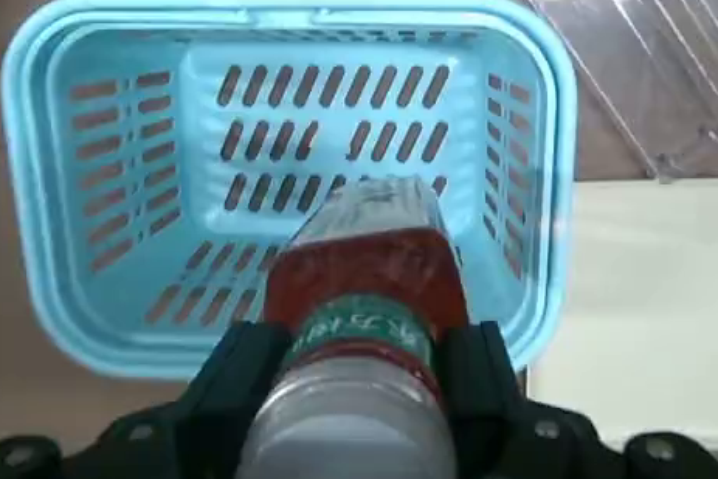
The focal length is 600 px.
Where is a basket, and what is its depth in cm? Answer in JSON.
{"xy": [183, 126], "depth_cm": 50.7}
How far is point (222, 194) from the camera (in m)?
0.53
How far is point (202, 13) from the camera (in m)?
0.33
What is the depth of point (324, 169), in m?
0.52
